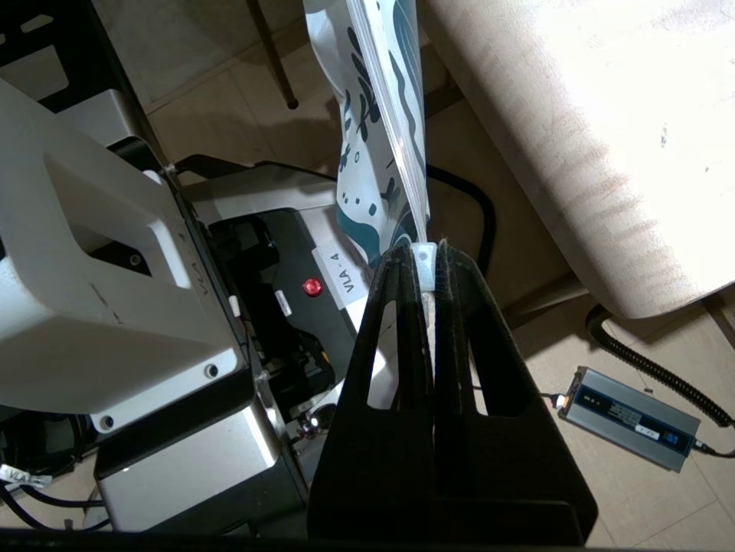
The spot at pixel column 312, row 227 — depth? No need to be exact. I'd estimate 77 centimetres.
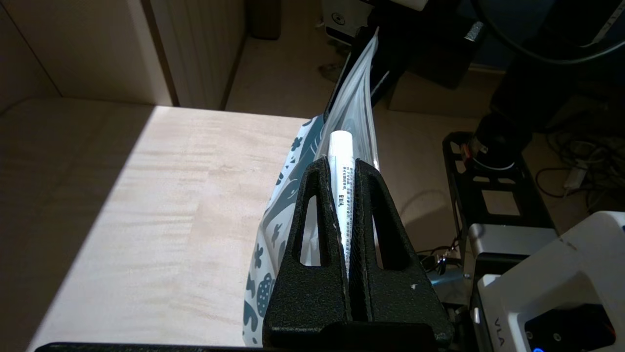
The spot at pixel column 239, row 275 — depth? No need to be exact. I'd estimate 25 centimetres.
